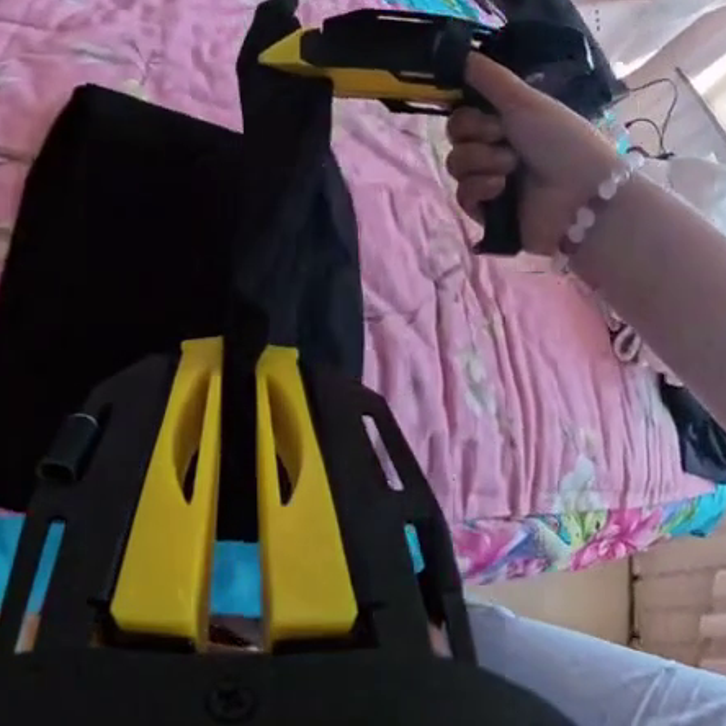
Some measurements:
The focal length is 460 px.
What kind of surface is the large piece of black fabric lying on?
It is lying on a pink, floral-patterned bed cover.
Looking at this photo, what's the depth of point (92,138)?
Roughly 11.3 inches
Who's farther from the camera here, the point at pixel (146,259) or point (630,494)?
Point (630,494)
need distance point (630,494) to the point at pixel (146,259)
Roughly 29.5 inches
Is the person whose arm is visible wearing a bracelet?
Yes, there is a beaded bracelet on the person's wrist.
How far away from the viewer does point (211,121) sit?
Roughly 15.3 inches
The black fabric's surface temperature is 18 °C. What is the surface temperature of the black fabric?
The black fabric's surface temperature is 18 °C.
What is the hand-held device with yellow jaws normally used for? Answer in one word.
Gripping
